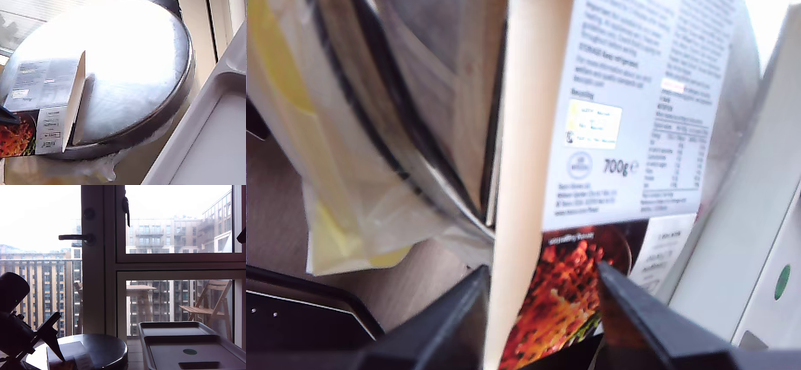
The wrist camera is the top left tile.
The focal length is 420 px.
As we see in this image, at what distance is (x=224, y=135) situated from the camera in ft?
1.53

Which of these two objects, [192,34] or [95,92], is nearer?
[95,92]

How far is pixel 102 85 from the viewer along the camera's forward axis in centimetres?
58.6

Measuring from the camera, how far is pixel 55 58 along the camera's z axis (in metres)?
0.63

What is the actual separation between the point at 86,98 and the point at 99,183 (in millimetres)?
116

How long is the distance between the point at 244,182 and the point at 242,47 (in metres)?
0.19

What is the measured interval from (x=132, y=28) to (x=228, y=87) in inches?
8.09

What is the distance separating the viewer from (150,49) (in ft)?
1.99

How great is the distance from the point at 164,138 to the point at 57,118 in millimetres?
140

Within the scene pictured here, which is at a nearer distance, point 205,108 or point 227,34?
point 205,108

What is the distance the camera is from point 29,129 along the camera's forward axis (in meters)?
0.53

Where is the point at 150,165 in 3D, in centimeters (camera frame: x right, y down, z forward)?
(3.6, 9.8, 56.4)

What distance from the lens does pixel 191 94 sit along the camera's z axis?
1.879 feet

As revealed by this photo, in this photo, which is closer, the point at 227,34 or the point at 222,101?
the point at 222,101

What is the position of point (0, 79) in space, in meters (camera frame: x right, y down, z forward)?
(-0.179, -0.019, 0.646)

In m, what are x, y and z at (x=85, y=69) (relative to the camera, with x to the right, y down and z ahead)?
(-0.053, -0.033, 0.614)

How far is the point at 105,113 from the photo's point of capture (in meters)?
0.55

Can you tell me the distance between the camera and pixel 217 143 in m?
0.46

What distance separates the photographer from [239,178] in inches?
16.76

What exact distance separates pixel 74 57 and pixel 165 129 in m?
0.17

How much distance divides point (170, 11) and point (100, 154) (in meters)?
0.26
